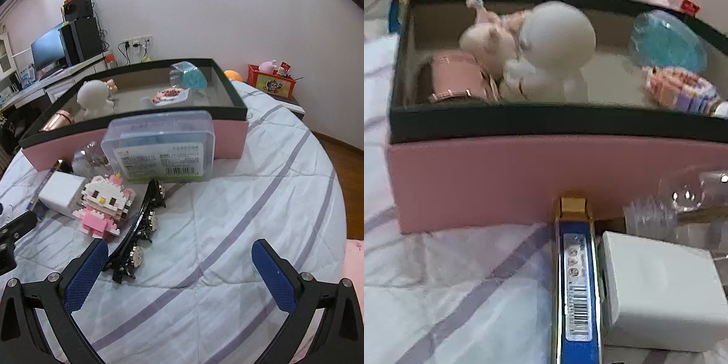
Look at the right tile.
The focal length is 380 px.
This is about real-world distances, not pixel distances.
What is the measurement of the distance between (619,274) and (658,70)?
20.7cm

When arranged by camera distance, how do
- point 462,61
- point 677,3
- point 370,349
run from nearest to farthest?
point 370,349
point 462,61
point 677,3

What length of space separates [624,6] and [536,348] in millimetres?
336

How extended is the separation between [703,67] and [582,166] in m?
0.241

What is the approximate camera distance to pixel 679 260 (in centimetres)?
13.6

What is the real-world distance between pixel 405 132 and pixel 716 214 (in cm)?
13.2

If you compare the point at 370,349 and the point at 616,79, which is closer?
the point at 370,349

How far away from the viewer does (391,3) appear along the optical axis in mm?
1059

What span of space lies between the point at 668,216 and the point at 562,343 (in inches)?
3.07

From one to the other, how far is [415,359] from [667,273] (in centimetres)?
9.3

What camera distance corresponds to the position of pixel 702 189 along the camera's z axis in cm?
16.0

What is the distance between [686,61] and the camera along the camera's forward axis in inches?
12.41

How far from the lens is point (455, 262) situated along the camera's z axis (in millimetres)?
142

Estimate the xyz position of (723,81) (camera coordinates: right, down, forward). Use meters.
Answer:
(0.170, -0.100, 0.322)

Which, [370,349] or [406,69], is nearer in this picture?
[370,349]

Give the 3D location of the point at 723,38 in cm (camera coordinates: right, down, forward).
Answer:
(17.3, -14.3, 31.5)

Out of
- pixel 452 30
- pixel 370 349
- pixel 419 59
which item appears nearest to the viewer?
pixel 370 349

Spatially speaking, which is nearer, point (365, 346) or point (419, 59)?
point (365, 346)

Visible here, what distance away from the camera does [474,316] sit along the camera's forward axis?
124mm

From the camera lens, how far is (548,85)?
0.214 meters

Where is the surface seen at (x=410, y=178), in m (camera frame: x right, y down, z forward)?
(-0.050, -0.002, 0.134)

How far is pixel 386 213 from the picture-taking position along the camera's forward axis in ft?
0.508

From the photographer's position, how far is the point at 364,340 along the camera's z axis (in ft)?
0.351
